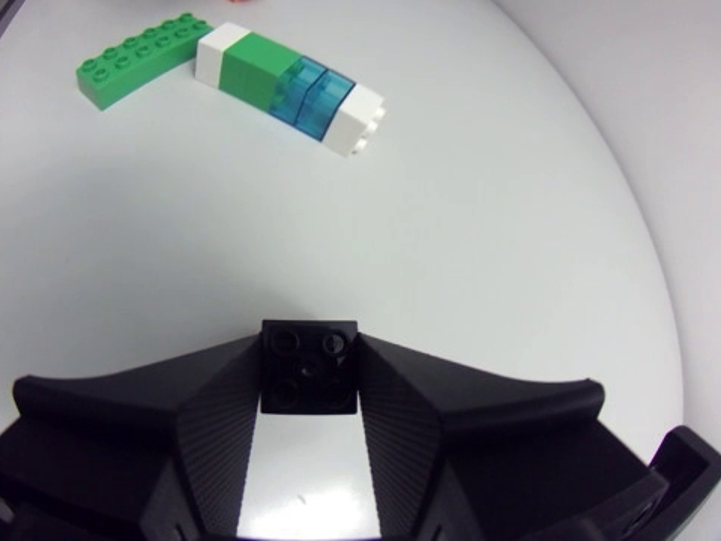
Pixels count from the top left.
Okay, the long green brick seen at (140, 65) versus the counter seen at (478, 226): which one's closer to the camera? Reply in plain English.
The long green brick is in front.

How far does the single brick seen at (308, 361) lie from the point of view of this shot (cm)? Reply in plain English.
Around 9.7 centimetres.

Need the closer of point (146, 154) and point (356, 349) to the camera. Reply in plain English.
The nearer one is point (356, 349).

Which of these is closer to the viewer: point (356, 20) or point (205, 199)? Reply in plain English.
Point (205, 199), I think.

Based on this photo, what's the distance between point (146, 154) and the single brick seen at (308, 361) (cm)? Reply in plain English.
Around 14.2 centimetres.

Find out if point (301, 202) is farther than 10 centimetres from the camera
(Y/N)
Y.

